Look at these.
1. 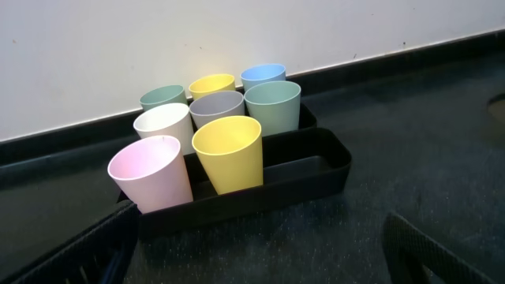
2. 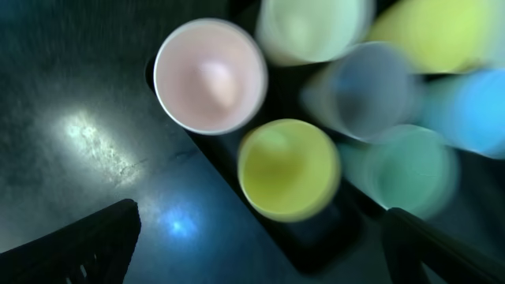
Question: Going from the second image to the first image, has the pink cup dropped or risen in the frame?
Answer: Dropped.

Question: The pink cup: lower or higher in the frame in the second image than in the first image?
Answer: Higher.

